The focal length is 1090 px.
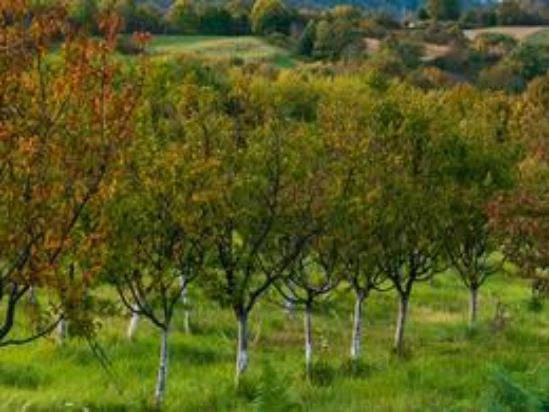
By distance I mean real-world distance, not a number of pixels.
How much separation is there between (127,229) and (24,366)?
402 centimetres

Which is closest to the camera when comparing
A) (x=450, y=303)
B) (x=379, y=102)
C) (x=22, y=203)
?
(x=22, y=203)

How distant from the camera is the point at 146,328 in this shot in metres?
24.9

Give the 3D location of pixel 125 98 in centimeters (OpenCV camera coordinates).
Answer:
(-168, -122, 1225)

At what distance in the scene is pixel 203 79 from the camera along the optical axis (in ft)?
227

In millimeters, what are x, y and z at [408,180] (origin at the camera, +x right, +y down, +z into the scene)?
(2734, -519, 22677)

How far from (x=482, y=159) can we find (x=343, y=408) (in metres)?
9.79

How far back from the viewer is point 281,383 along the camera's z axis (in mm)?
9054

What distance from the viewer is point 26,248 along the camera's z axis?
11867 mm

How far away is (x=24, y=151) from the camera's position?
11.4 m

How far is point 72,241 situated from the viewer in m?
12.7

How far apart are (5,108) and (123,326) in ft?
45.5

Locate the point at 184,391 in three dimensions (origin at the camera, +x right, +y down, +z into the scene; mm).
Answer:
(-1500, 3107, 18220)

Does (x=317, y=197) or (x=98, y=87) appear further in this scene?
(x=317, y=197)

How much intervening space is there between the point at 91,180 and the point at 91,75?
122 cm

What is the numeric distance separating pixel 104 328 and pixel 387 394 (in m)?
7.79

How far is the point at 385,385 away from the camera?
1929 centimetres

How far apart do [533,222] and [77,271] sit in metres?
8.69

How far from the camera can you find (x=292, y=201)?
63.2 feet

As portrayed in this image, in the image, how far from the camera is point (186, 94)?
2557 cm

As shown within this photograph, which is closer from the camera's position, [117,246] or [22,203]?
[22,203]

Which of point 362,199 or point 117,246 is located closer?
point 117,246

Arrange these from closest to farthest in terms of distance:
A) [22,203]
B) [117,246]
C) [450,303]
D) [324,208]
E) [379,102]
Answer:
[22,203] → [117,246] → [324,208] → [379,102] → [450,303]
